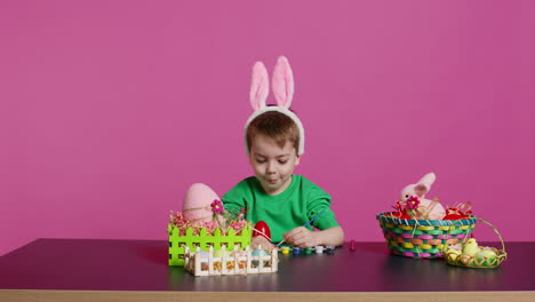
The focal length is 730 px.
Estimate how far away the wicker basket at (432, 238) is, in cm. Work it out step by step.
Endpoints: (376, 218), (476, 223)
Physical size ≈ 28.2 cm
Apparent size = √((476 - 376)² + (223 - 218)²) = 100 px
Distance from the camera = focal length × physical size / apparent size = 730 × 28.2 / 100 = 205.9 cm
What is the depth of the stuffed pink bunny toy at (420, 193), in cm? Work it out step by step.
Endpoints: (430, 172), (430, 219)
Physical size ≈ 13.8 cm
Apparent size = 219 - 172 = 47 px
Distance from the camera = focal length × physical size / apparent size = 730 × 13.8 / 47 = 214.3 cm
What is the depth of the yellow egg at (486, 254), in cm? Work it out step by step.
Endpoints: (476, 252), (496, 254)
Physical size ≈ 5.2 cm
Apparent size = √((496 - 476)² + (254 - 252)²) = 20 px
Distance from the camera = focal length × physical size / apparent size = 730 × 5.2 / 20 = 189.8 cm
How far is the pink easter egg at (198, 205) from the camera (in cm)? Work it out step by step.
Endpoints: (200, 183), (200, 222)
Physical size ≈ 10.9 cm
Apparent size = 222 - 183 = 39 px
Distance from the camera = focal length × physical size / apparent size = 730 × 10.9 / 39 = 204.0 cm
